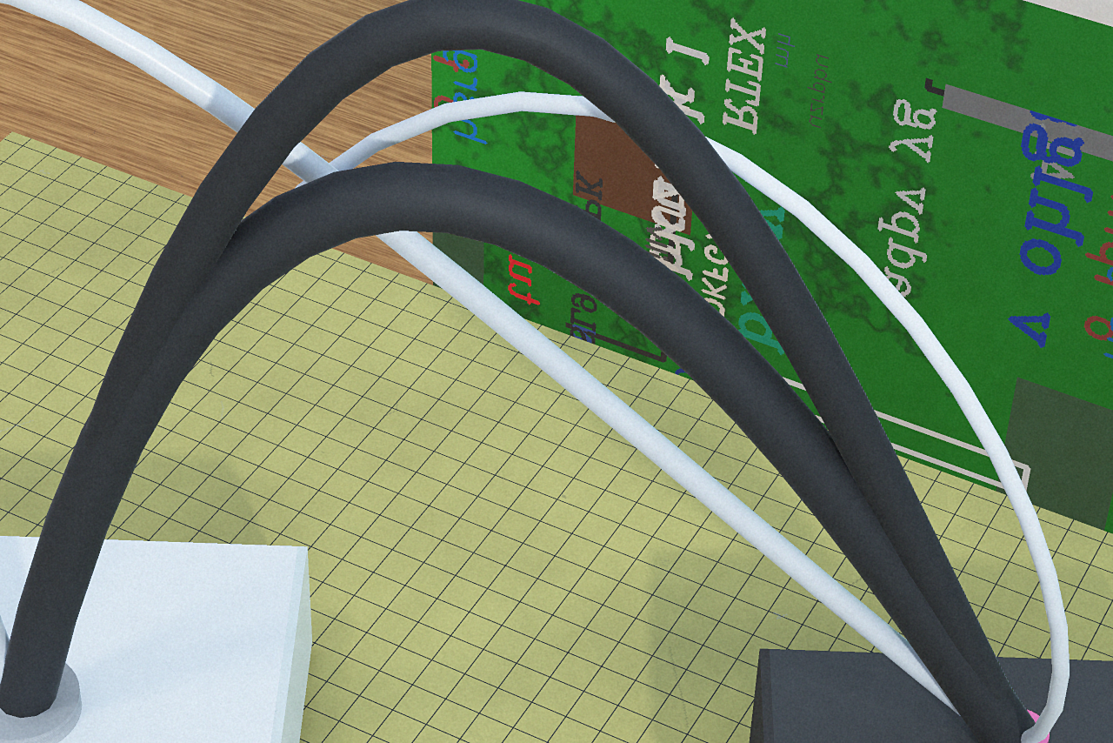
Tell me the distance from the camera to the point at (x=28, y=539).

Roughly 61.2 centimetres.

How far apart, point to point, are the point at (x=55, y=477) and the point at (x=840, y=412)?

Roughly 26.2 centimetres.

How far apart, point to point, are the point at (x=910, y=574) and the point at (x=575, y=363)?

Roughly 8.1 centimetres.

